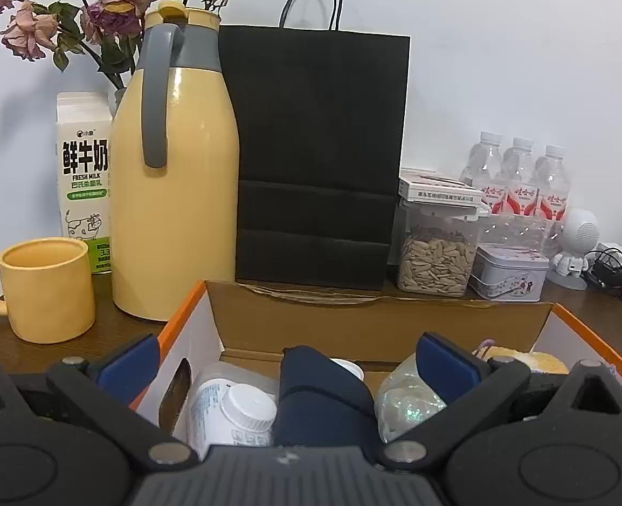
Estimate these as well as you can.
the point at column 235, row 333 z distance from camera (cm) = 34
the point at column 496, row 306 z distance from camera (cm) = 33
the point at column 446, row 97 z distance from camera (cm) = 57
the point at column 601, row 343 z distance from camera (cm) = 26
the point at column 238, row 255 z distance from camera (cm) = 52
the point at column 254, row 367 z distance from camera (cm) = 33
